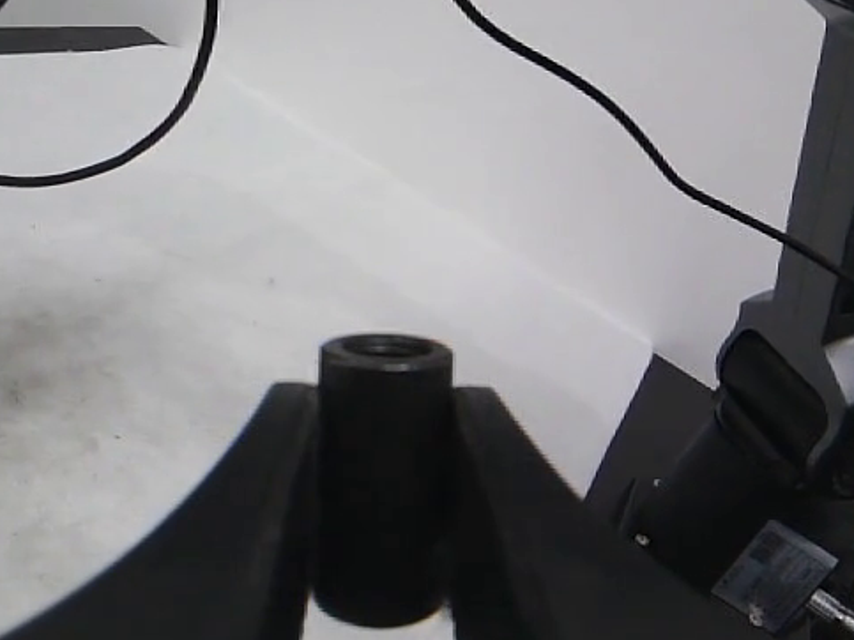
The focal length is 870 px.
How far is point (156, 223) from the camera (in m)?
0.61
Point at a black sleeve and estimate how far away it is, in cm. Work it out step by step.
Position in the image: (388, 490)
Edge pixels: (382, 628), (387, 335)
Apparent span = √((387 − 382)² + (628 − 335)²) = 293 px
Physical span ≈ 3.6 cm
Distance = focal length × physical span ÷ apparent span = 870 × 3.6 ÷ 293 = 10.7 cm
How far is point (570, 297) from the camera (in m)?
0.80
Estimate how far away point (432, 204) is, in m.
0.84
